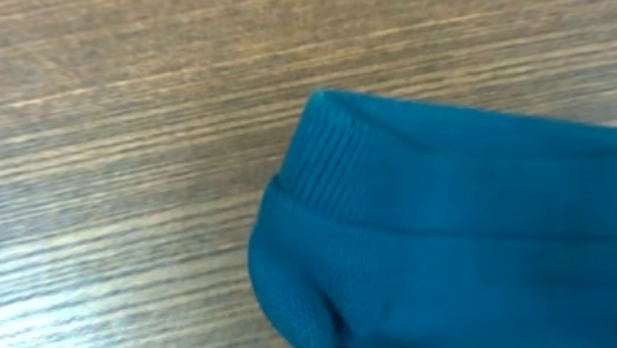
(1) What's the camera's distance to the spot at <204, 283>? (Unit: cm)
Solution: Approximately 10.7 cm.
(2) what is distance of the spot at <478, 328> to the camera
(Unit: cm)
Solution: Approximately 10.3 cm.
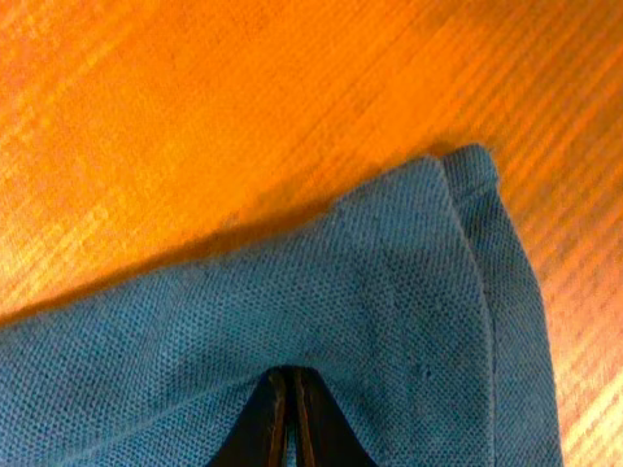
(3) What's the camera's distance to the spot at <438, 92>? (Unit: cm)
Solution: Approximately 10.8 cm.
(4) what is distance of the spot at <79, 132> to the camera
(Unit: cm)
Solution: Approximately 10.0 cm.
